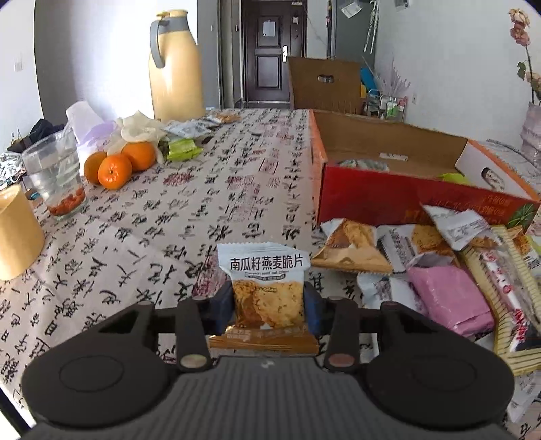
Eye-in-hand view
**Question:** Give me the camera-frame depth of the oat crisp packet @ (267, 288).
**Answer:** About 5.2 in.

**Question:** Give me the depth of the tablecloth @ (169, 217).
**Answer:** About 10.4 in.

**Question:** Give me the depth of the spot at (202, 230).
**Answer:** About 9.7 in.

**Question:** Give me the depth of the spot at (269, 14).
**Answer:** About 132.9 in.

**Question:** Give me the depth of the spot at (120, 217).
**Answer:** About 10.4 in.

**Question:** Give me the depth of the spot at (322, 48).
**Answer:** About 145.0 in.

